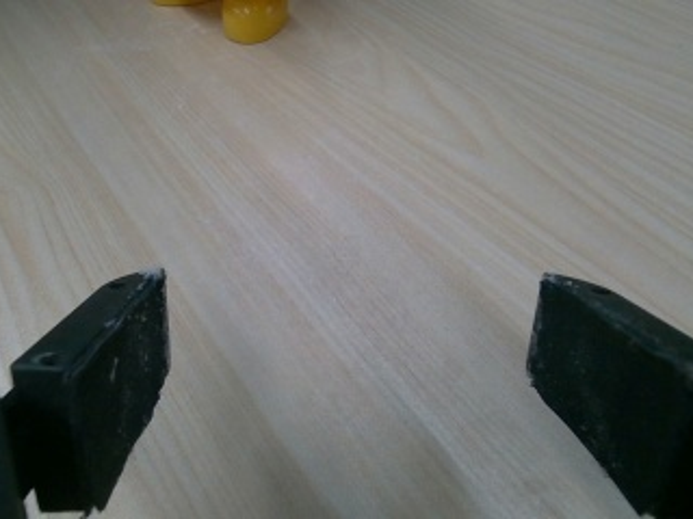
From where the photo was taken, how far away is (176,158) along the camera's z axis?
18.3cm

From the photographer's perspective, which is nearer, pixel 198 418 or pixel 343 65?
pixel 198 418

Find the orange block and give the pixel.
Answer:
[252,20]

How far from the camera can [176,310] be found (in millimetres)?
146

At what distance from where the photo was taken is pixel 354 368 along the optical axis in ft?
0.463

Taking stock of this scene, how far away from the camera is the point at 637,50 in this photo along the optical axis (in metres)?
0.255

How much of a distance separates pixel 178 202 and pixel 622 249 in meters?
0.162

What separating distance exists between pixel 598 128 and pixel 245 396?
7.41 inches

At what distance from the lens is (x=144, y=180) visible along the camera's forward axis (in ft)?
0.574

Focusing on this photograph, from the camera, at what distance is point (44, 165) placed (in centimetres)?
17.5

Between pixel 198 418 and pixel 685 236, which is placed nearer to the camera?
pixel 198 418

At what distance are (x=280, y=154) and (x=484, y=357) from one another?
0.108m

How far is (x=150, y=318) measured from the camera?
8.3 centimetres

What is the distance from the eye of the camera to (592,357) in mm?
84

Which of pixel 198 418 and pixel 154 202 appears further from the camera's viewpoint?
pixel 154 202

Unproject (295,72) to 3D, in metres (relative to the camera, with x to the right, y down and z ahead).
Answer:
(-0.025, -0.089, 0.222)

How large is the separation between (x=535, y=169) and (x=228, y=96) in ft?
0.444

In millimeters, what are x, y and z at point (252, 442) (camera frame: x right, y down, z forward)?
(-26, 50, 126)
